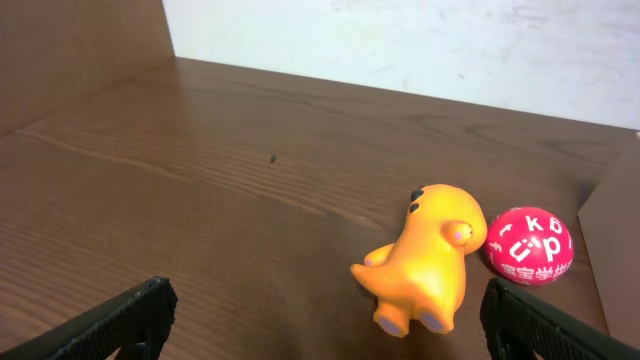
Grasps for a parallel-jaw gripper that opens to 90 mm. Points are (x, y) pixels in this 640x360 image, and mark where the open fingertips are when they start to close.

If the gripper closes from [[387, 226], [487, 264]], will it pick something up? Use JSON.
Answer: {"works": true}

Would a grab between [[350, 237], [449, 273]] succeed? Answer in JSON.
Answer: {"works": false, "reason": "finger_hits_object"}

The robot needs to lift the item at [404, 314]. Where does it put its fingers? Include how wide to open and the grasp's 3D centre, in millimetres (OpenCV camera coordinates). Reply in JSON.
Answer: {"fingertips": [[389, 222], [478, 268]], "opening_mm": 75, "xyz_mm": [86, 50, 258]}

